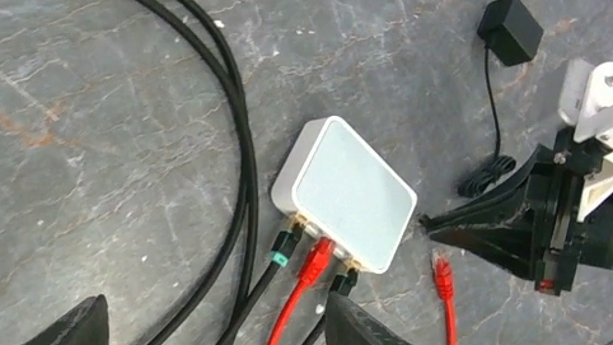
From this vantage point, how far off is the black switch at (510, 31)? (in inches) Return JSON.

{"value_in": 18.0}

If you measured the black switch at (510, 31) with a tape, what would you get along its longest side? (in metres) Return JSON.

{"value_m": 0.058}

